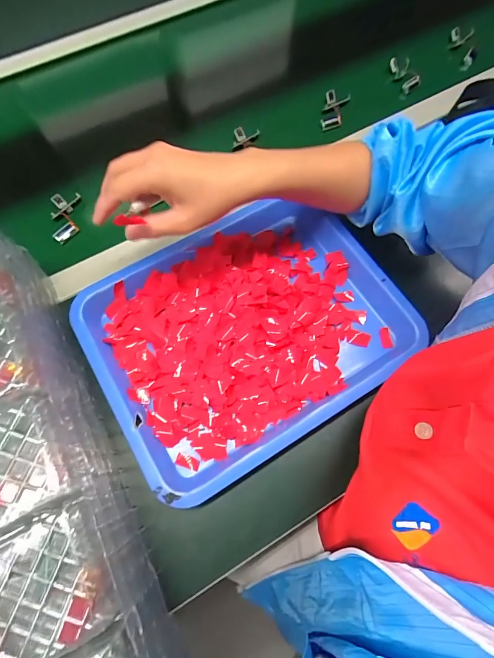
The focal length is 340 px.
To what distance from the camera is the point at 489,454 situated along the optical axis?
0.511 feet

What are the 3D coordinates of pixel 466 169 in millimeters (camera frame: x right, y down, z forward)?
(182, -132, 288)

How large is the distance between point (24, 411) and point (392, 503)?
27.6 centimetres

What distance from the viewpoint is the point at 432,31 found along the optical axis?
0.626 metres

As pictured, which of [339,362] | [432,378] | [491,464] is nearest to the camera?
[491,464]

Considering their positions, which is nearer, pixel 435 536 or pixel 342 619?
pixel 435 536

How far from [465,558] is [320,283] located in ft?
0.983

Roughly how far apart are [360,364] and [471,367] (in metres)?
0.167

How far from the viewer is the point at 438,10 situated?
2.518 feet

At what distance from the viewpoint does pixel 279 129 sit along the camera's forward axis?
730 mm

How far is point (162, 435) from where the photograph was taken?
359mm

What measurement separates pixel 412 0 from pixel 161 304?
0.876m

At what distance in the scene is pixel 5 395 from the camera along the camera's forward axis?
26.8 centimetres

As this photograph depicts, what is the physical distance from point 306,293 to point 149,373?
204mm

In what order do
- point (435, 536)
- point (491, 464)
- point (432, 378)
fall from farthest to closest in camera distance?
point (432, 378) > point (435, 536) > point (491, 464)

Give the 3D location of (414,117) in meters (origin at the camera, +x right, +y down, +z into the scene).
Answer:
(0.256, -0.321, 0.531)

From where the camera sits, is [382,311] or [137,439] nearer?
[137,439]

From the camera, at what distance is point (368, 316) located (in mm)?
409

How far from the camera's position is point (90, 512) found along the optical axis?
10.30 inches

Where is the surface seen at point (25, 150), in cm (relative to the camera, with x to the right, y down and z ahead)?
(-69.1, -55.8, 108.7)

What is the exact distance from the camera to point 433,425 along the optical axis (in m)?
0.234

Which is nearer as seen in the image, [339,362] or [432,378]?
[432,378]

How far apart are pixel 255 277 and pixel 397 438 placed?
0.232 meters
